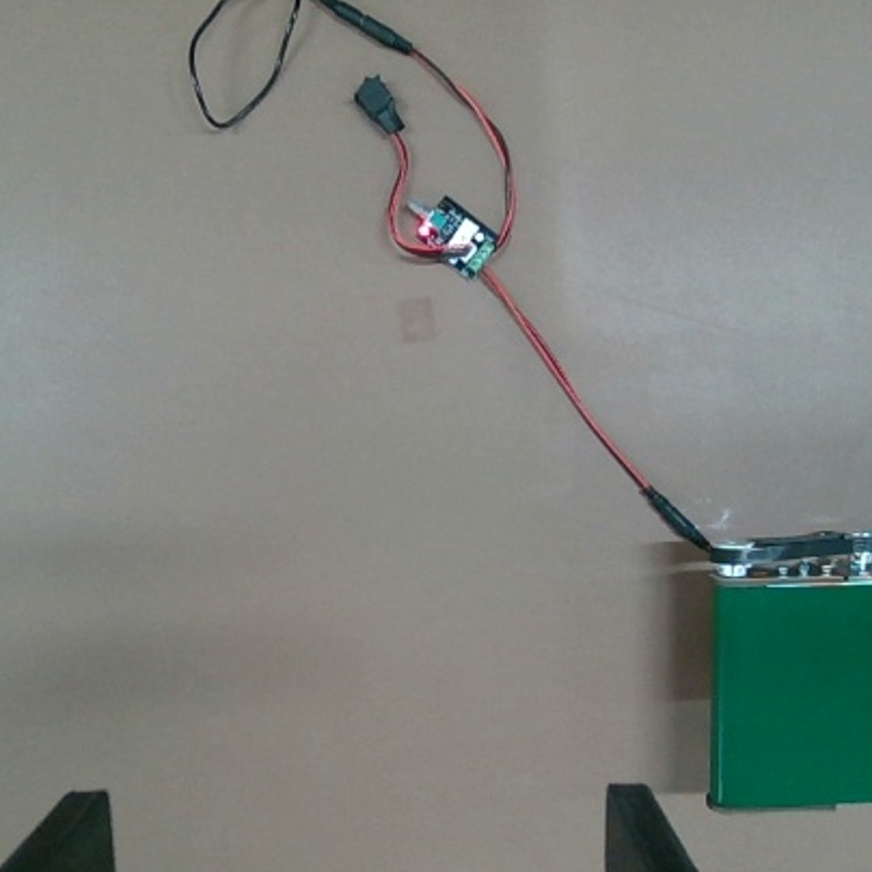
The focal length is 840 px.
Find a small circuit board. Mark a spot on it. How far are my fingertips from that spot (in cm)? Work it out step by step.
Where the fingertips would meet: at (364, 807), depth ≈ 16.4 cm
Small circuit board: at (445, 227), depth ≈ 56.7 cm
Forward = object depth - fingertip depth = 56.7 - 16.4 = 40.3 cm
Right of the fingertips ≈ 3.0 cm
Down from the fingertips ≈ -24.1 cm
Total distance = sqrt(forward^2 + right^2 + down^2) = sqrt(40.3^2 + 3.0^2 + (-24.1)^2) = 47.1 cm
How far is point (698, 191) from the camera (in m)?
0.58
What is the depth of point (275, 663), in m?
0.60
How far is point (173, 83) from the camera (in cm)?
56.0
